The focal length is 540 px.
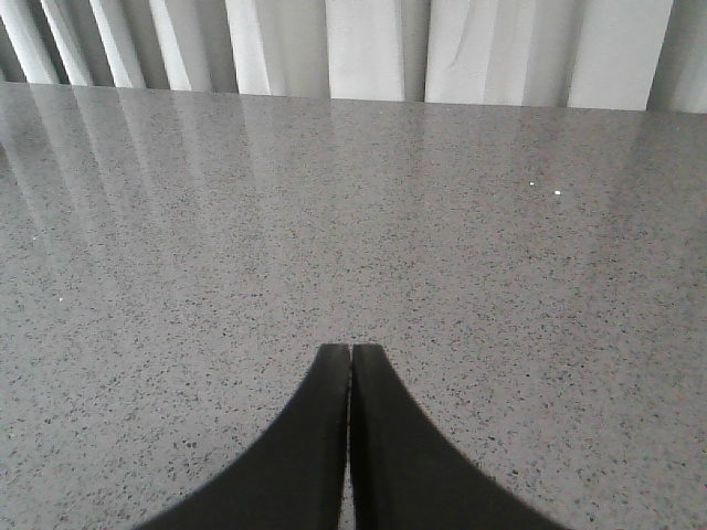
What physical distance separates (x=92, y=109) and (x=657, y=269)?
0.714m

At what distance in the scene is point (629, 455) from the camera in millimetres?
326

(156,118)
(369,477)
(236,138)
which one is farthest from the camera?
(156,118)

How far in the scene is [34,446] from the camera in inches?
13.63

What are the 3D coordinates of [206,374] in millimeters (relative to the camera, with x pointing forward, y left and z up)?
(385, 102, -87)

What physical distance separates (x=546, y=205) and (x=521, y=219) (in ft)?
0.119

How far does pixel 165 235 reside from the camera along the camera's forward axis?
1.698 feet

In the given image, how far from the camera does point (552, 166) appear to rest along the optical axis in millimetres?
594

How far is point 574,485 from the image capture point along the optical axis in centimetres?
31.3

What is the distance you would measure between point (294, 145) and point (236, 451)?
1.328 ft

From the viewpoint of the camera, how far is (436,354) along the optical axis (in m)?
0.392

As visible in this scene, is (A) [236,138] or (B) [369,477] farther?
(A) [236,138]

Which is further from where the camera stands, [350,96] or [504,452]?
[350,96]

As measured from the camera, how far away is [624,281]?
0.447 meters

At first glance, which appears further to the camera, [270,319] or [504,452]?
[270,319]

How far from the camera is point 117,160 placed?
63.8 centimetres

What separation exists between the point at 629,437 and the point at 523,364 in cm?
7.6

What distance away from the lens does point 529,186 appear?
0.565m

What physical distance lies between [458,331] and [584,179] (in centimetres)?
26.8

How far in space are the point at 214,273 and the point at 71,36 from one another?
0.540 meters

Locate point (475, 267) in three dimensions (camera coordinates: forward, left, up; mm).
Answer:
(466, -108, -13)

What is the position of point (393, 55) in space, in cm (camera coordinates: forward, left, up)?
(71.3, -5.7, 25.6)

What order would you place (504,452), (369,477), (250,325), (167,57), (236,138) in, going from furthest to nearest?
(167,57)
(236,138)
(250,325)
(504,452)
(369,477)
